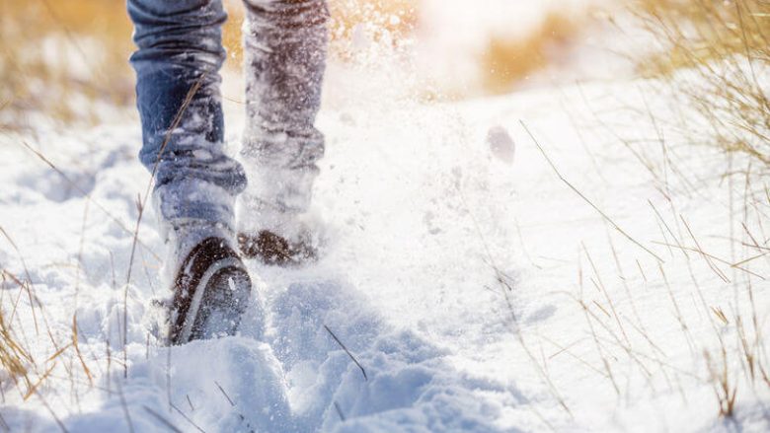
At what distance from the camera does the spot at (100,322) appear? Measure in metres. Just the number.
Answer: 1.66
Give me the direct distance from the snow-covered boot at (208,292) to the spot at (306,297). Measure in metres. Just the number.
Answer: 0.26
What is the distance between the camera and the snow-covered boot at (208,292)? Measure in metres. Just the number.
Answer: 1.52
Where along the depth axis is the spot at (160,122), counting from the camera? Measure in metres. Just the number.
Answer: 1.62
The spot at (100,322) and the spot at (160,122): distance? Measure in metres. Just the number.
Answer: 0.35
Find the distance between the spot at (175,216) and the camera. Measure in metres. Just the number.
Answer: 1.58
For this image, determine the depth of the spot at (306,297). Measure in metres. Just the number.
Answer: 1.74
